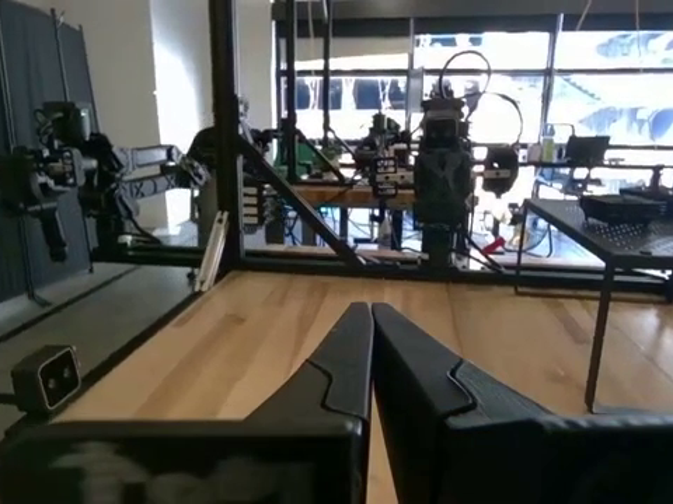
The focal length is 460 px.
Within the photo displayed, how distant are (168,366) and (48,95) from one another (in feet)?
10.286

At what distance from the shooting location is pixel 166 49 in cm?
330.6

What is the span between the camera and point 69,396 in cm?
41.9

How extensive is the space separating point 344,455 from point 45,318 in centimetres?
310.4

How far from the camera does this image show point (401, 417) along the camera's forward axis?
79 mm

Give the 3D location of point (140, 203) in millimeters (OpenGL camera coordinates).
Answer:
(-399, 99, -930)

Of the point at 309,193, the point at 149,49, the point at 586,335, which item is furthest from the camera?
the point at 149,49

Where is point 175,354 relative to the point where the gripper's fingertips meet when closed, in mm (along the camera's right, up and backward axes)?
(-193, -99, -408)

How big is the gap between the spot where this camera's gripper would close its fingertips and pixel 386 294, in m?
0.606

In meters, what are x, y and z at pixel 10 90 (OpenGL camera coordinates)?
(-1.915, 0.951, -2.651)

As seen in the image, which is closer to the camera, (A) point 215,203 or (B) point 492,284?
(B) point 492,284

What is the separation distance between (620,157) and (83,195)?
4.964 meters

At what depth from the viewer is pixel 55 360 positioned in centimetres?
40.5

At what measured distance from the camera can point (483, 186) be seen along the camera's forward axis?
0.628 m

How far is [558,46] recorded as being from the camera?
14.476 ft

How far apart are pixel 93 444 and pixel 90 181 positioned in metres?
0.894

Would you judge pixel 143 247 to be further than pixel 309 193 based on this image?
No

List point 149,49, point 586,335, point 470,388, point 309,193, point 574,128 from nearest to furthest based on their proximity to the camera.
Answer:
point 470,388, point 586,335, point 309,193, point 149,49, point 574,128

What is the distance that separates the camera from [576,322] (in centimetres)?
61.4

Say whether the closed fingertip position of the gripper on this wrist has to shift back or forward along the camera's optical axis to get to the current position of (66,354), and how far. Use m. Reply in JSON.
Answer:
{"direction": "forward", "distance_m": 0.309}

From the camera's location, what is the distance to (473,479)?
51 millimetres

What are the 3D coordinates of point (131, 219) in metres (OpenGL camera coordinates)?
(-0.389, 0.062, -0.863)

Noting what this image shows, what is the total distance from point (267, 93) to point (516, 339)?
12.660 ft

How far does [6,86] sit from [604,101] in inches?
193.53

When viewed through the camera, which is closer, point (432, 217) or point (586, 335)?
point (586, 335)

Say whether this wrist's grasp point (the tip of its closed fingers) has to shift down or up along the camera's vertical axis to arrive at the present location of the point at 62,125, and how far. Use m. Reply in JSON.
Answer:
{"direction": "up", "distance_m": 0.227}

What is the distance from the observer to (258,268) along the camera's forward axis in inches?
32.00
